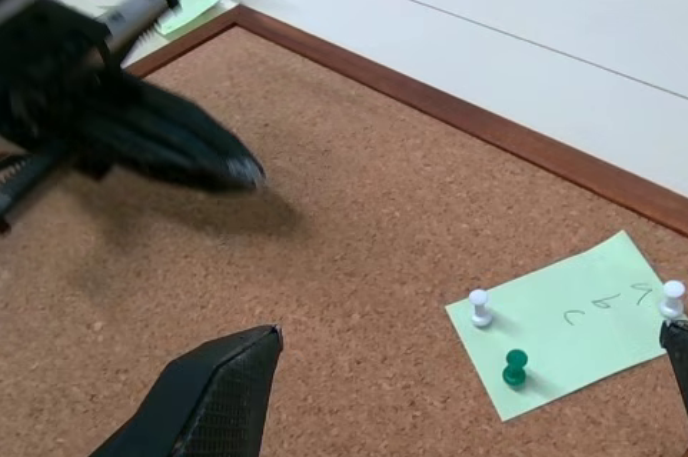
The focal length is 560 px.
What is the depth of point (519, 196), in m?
0.241
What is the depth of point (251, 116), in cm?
29.7
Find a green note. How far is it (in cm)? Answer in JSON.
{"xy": [572, 324], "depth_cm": 20.1}
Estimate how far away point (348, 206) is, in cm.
24.8
